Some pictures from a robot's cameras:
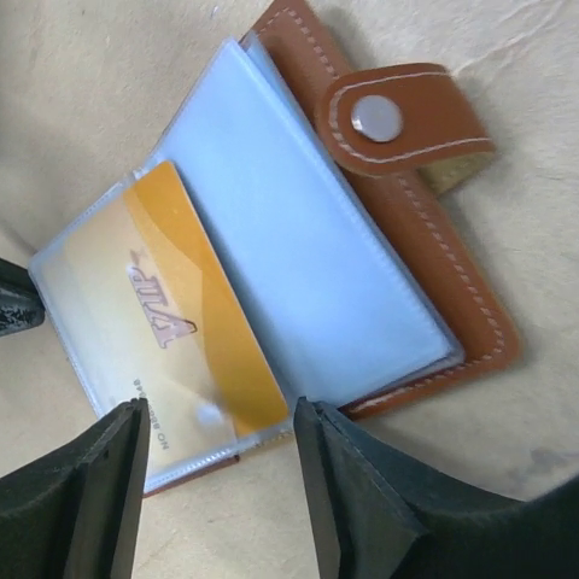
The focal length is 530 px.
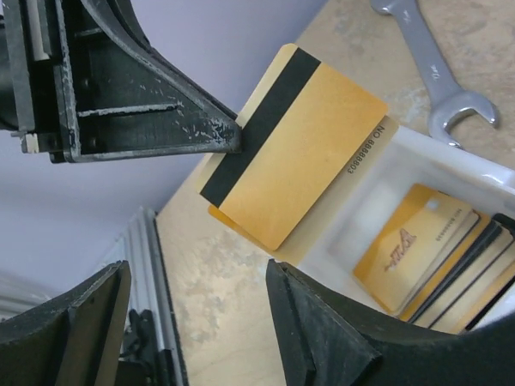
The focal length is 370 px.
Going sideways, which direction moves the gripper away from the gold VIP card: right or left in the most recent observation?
left
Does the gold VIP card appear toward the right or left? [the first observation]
left
